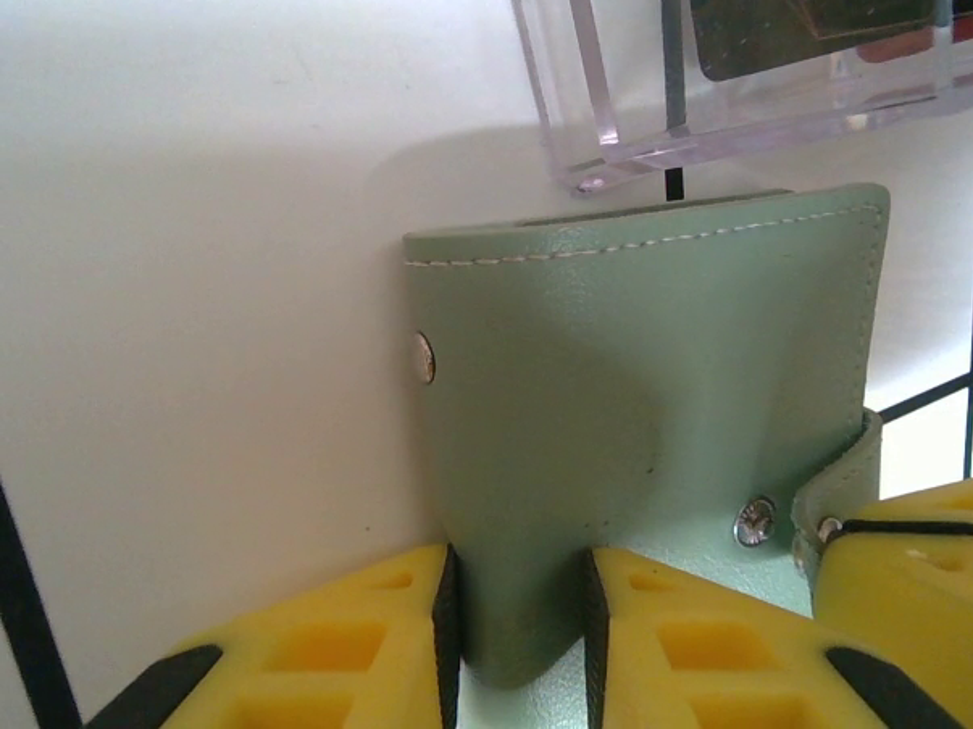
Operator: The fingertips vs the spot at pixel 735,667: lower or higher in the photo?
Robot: higher
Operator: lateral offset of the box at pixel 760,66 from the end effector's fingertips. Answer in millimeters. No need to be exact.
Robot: right by 35 mm
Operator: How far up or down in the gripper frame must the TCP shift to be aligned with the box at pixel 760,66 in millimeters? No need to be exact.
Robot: up by 68 mm
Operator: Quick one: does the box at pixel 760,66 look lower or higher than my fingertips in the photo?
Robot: higher
